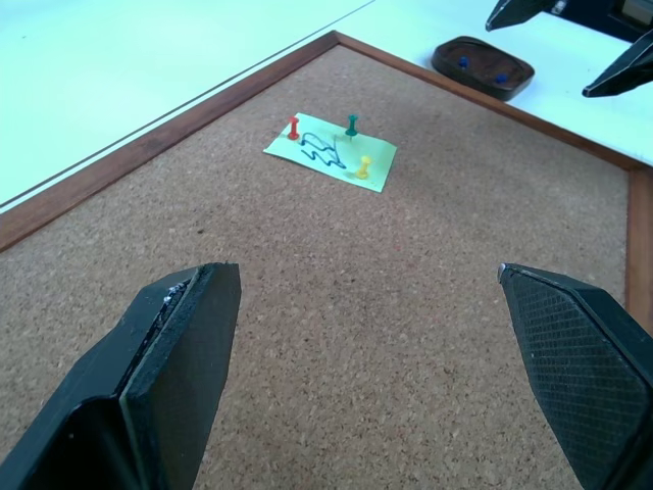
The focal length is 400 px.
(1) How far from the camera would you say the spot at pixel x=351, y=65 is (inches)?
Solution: 14 in.
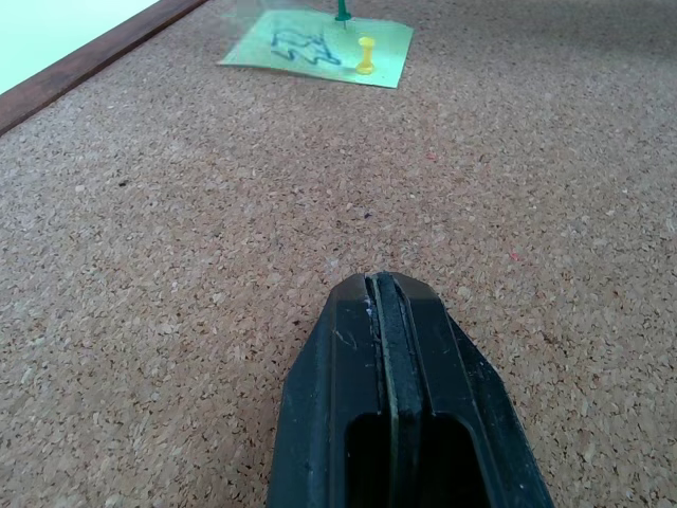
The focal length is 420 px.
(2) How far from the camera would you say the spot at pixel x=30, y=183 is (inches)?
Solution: 5 in.
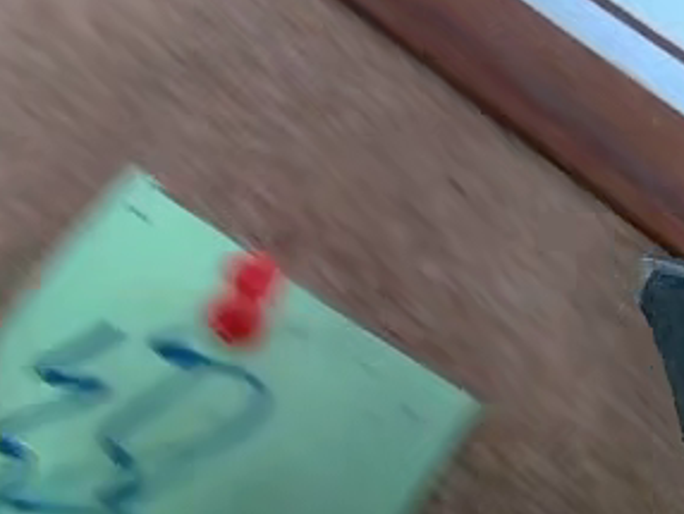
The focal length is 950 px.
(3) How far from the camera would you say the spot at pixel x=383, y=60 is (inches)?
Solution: 6 in.
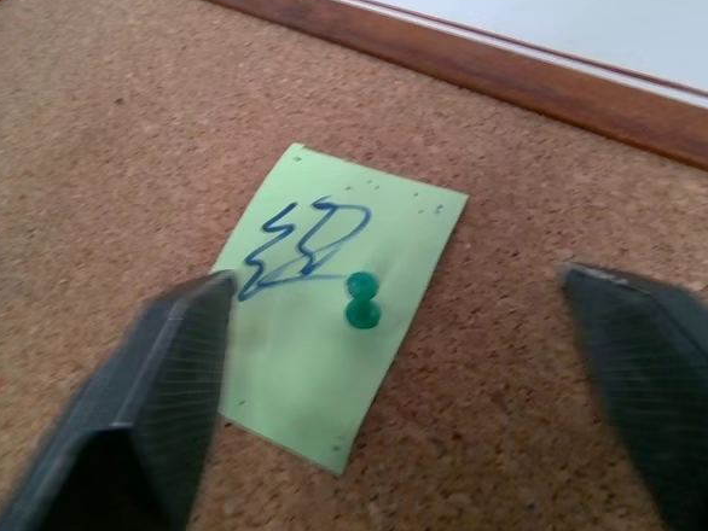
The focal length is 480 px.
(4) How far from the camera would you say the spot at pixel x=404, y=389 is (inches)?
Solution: 4 in.
